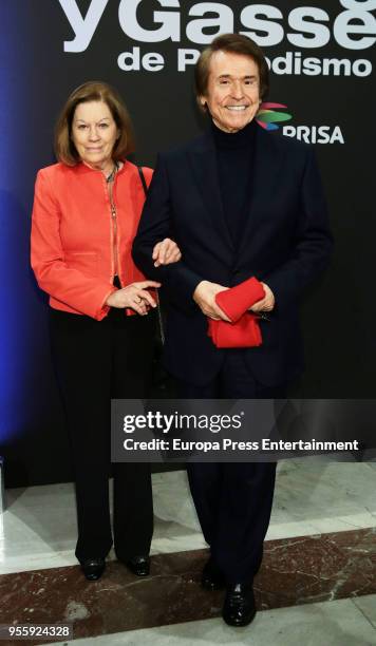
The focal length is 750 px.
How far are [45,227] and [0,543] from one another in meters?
1.38

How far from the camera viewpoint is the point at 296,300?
2.34m

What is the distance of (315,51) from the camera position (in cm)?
331

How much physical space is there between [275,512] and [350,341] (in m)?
0.98

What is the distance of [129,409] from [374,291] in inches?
61.7

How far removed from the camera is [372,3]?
332 cm

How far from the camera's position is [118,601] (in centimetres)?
262

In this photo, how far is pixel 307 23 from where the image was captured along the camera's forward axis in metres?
3.27

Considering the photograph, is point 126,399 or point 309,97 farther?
point 309,97

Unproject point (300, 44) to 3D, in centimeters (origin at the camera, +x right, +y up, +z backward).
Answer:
(49, 122, -329)

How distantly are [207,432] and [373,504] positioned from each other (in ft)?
3.90

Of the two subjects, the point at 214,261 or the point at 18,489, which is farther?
the point at 18,489

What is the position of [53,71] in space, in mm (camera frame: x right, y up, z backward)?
(-544, 1018, -3025)

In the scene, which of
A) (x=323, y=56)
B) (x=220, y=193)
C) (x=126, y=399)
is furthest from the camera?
(x=323, y=56)

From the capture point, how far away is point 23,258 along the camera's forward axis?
3.19 meters

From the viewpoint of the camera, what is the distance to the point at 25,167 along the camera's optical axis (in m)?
3.11

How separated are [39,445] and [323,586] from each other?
1.46 meters

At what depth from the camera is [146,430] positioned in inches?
137

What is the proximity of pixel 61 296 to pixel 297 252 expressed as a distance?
78 centimetres

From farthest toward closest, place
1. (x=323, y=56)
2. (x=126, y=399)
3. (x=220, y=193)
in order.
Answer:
(x=323, y=56) → (x=126, y=399) → (x=220, y=193)

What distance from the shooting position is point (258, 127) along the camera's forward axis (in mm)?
2271

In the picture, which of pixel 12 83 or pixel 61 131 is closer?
pixel 61 131

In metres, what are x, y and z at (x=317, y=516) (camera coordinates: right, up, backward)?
(0.56, -0.84, -3.23)
